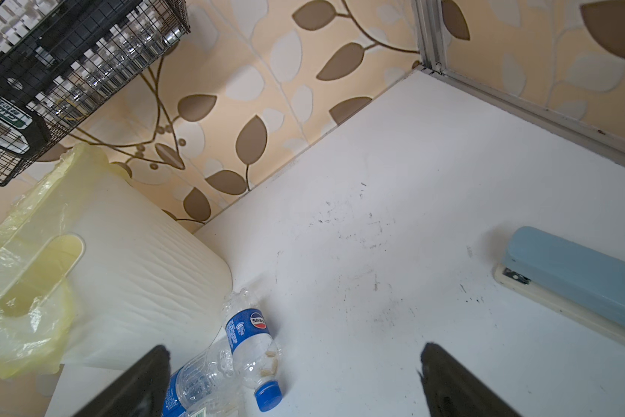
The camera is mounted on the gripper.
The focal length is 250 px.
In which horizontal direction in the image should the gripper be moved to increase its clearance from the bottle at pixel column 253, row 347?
right
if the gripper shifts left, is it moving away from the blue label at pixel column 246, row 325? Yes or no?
no
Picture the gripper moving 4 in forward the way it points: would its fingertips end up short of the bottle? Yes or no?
yes
